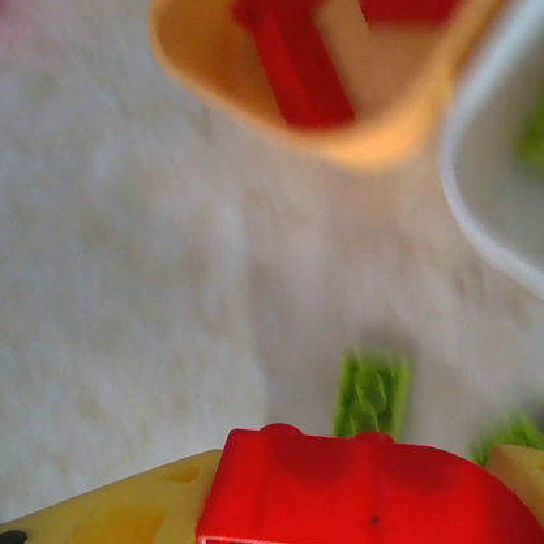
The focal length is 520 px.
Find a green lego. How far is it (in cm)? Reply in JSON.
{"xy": [373, 390], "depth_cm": 24.3}
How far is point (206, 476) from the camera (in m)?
0.078
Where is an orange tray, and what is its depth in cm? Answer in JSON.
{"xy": [399, 71], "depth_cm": 27.9}
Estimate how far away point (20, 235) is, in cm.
35.5
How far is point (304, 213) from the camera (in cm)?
28.9
